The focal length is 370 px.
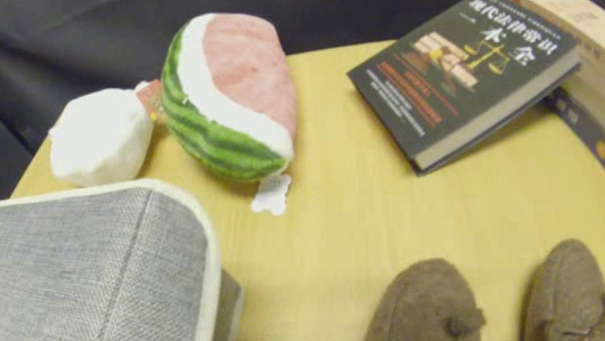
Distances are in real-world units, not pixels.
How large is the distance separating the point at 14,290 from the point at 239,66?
31.7cm

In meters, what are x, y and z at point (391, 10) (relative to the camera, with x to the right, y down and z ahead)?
(0.201, -0.342, 0.635)

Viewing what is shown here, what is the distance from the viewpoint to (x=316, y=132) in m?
0.46

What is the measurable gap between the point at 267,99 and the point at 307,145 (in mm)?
105

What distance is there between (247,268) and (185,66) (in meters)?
0.25

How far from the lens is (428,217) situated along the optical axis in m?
0.34

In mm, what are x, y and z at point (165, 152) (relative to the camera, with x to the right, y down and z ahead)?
(-189, -30, 487)

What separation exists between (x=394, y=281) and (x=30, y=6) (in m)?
0.83

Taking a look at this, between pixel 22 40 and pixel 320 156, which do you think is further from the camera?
pixel 22 40

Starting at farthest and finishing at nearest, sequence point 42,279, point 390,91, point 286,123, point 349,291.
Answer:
point 390,91 → point 286,123 → point 349,291 → point 42,279

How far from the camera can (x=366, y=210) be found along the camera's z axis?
0.36 m

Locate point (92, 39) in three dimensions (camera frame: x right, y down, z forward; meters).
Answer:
(-0.406, -0.326, 0.627)

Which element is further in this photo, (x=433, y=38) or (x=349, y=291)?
(x=433, y=38)

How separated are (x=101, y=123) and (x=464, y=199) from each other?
0.42 meters

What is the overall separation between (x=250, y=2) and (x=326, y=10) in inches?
5.64

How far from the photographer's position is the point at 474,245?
31.2cm

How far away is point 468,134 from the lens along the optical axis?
14.03 inches

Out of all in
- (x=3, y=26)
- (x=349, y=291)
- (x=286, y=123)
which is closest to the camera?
(x=349, y=291)

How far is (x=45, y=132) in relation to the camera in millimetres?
789

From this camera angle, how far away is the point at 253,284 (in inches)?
12.60

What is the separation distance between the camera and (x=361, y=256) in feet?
1.07

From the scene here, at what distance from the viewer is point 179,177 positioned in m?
0.45

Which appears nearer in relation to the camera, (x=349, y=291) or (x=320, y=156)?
(x=349, y=291)
